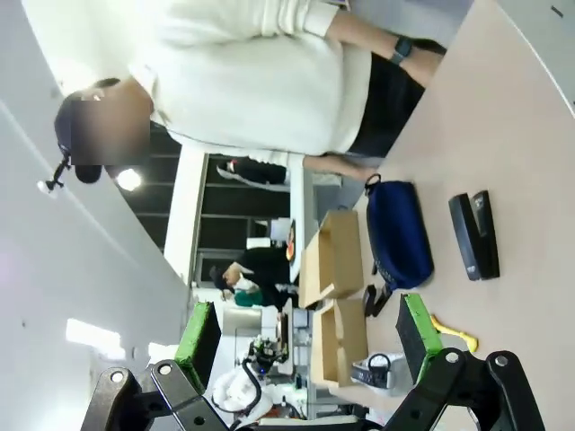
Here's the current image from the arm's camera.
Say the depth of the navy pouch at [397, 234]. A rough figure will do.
I'd estimate 0.57 meters.
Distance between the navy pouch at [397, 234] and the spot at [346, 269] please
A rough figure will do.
Somewhere around 0.34 meters.
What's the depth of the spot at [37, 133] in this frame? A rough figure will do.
1.69 meters or so.
